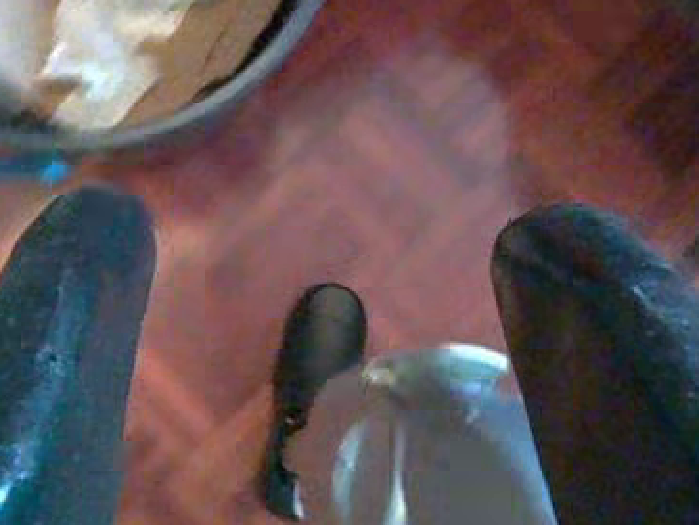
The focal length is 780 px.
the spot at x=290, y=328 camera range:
0.672 meters
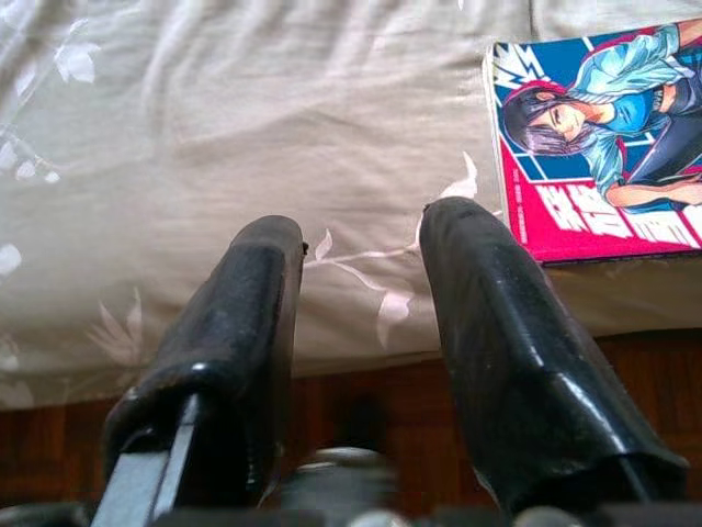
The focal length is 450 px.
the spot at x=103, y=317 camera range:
0.312 meters
